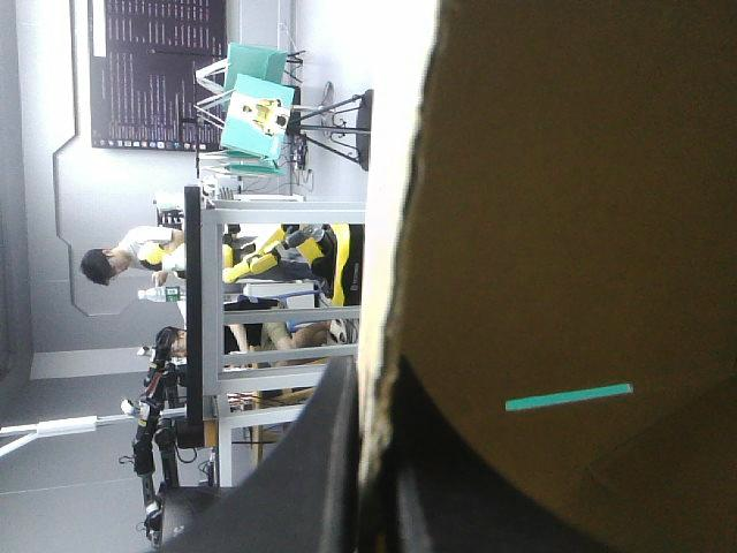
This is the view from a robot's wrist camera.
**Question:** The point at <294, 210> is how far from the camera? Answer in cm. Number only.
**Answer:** 200.3

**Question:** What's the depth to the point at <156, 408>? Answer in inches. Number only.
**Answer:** 77.9

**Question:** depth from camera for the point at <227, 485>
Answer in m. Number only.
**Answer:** 2.058

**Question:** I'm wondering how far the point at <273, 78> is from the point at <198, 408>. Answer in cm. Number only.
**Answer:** 218.2

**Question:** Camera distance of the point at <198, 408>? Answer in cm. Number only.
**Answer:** 196.1

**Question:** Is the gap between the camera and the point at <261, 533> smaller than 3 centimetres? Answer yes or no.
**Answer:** no

